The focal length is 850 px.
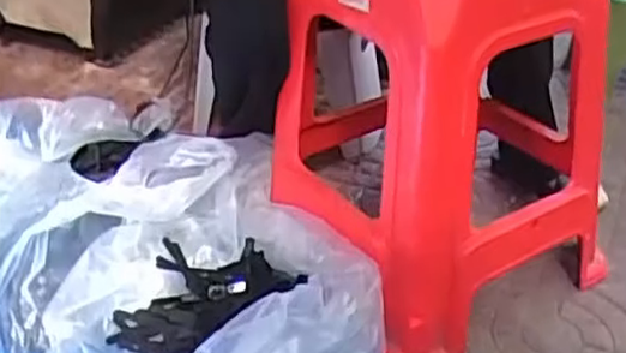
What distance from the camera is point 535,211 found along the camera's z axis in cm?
108.4

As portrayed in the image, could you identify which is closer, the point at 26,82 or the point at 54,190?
the point at 54,190

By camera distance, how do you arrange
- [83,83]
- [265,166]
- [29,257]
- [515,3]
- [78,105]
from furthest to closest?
[83,83] → [78,105] → [265,166] → [29,257] → [515,3]

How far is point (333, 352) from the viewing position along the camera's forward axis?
970 mm

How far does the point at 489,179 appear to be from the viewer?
1515 mm

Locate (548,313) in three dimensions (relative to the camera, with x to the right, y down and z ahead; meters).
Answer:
(0.331, 0.193, 1.176)

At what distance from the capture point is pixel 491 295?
47.11 inches

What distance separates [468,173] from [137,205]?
1.458ft

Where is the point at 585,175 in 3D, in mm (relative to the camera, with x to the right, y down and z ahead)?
(362, -1, 1106)

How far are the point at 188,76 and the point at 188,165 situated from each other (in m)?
0.76

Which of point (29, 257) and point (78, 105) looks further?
point (78, 105)

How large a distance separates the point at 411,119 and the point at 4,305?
59.6 centimetres

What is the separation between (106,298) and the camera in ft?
3.73

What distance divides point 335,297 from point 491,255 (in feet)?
0.72

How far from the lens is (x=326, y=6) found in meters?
1.04

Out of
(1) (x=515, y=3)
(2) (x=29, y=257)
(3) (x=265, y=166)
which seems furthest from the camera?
(3) (x=265, y=166)

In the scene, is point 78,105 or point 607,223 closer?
point 607,223

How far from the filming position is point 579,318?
1164 mm

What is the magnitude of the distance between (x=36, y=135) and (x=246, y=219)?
46.0 centimetres

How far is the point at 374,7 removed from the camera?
3.299 ft

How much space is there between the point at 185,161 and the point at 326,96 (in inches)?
20.01

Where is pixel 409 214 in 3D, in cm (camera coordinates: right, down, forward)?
(11.6, 4.5, 101.2)

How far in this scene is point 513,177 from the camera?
1.49 metres
